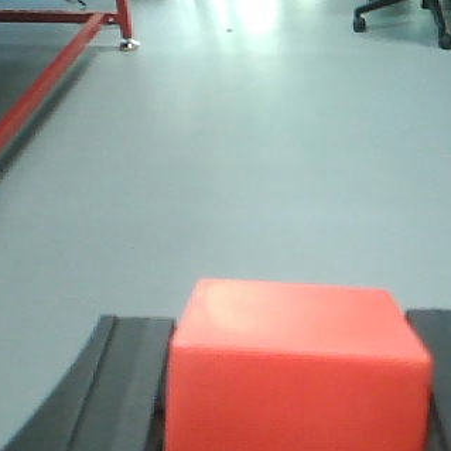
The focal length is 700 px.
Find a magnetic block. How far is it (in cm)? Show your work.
Position in the image: (301, 382)
Edge pixels: (167, 405), (429, 405)
Span in the image = 429 - 167 = 262 px
True span ~ 3.3 cm
Depth = focal length * true span / span in the image = 700 * 3.3 / 262 = 8.8 cm
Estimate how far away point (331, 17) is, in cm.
296.3
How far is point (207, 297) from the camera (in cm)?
10.0
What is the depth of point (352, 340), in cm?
9.1
